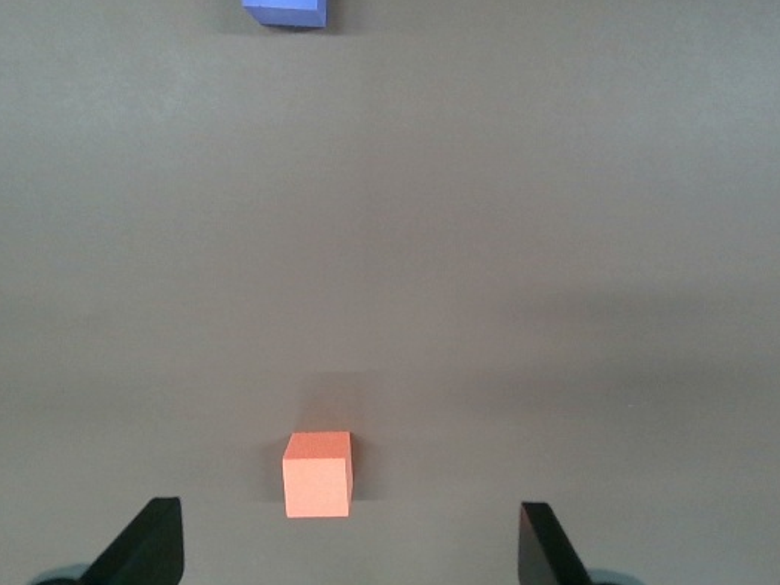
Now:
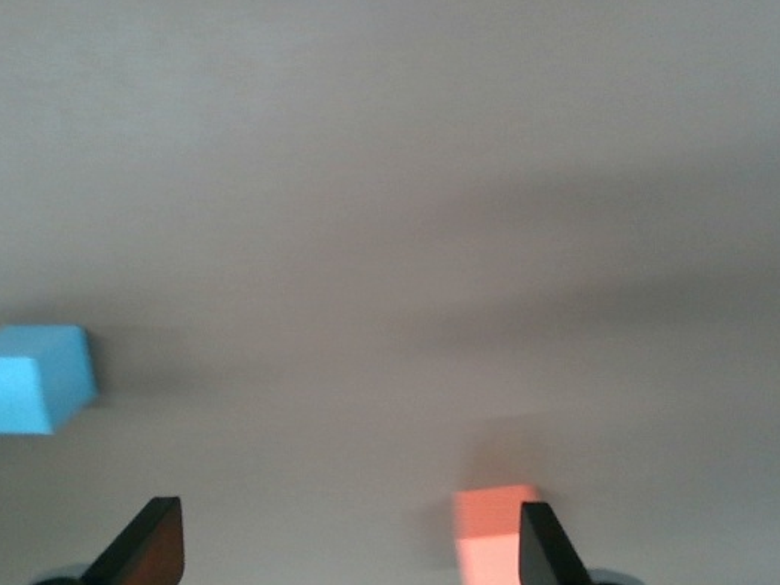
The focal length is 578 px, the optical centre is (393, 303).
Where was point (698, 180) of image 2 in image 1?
[486, 206]
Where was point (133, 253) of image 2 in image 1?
[57, 201]
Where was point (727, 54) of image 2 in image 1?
[507, 119]
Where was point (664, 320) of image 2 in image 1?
[459, 308]
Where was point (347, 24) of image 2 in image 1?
[243, 57]
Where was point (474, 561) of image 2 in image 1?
[291, 479]
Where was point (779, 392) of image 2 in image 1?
[542, 376]
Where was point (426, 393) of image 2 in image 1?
[275, 345]
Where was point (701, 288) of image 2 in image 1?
[486, 287]
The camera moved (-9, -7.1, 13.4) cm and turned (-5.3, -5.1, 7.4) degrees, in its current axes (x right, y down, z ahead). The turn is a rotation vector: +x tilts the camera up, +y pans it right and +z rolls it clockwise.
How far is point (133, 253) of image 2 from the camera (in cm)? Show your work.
Same point in image 1: (57, 201)
Lens distortion: small
Corrected for the turn = (57, 201) rotated by (5.3, 5.1, -7.4) degrees = (104, 191)
Shift in y = 191 - 253 = -62 px
Pixels from centre = 191 - 303 = -112 px
Depth = (focal length * move down - pixels from centre * move ahead) / shift = (578 * (-7.1) - (-112) * 13.4) / (-62) = (-4103.8 - (-1500.8)) / (-62) = -2603 / (-62) = 42.0 cm
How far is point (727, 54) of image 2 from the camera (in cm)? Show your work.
Same point in image 1: (507, 119)
Lens distortion: small
Corrected for the turn = (507, 119) rotated by (5.3, 5.1, -7.4) degrees = (537, 36)
Shift in x = 537 - 727 = -190 px
Pixels from centre = 537 - 393 = 144 px
Depth = (focal length * move right - pixels from centre * move ahead) / shift = (578 * (-9) - 144 * 13.4) / (-190) = (-5202 - 1929.6) / (-190) = -7131.6 / (-190) = 37.5 cm
